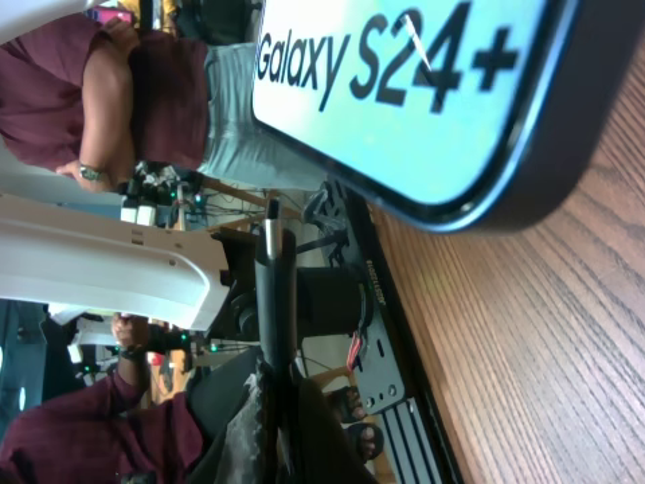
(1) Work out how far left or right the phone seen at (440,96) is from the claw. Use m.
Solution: right 0.012
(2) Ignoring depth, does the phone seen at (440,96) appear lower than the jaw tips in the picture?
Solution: no
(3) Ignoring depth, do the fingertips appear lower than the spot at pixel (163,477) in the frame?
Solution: no
